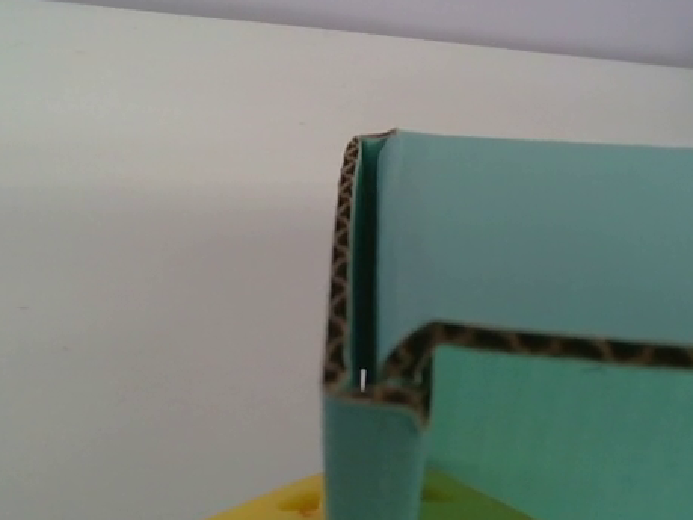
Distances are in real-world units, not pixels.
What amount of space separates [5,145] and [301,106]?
0.541 ft

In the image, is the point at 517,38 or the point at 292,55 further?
the point at 517,38

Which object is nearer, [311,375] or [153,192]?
[311,375]

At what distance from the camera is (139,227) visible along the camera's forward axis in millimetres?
275

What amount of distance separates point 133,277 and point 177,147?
87 millimetres

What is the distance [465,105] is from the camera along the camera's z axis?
435 mm

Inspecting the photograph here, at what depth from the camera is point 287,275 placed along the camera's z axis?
28.4 cm

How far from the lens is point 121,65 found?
0.34 metres

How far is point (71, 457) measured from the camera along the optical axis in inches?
8.05

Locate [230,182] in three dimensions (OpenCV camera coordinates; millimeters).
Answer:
(-60, -40, 311)

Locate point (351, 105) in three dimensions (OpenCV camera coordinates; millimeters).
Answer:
(3, -100, 388)

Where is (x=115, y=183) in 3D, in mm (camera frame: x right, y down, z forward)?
(-111, -36, 287)

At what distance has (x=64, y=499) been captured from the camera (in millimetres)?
196

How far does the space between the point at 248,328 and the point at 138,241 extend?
65 millimetres

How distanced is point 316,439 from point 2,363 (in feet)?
0.40

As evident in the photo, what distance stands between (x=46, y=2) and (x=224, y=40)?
0.340 feet

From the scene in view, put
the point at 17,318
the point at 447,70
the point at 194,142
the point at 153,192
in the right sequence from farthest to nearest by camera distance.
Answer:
the point at 447,70 > the point at 194,142 > the point at 153,192 > the point at 17,318

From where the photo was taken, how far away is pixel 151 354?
0.780 feet

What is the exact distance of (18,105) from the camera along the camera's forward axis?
29.8cm

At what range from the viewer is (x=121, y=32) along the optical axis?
1.173 ft

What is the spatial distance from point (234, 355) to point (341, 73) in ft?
0.77

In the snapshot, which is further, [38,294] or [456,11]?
[456,11]

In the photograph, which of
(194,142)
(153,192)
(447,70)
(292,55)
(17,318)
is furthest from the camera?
(447,70)
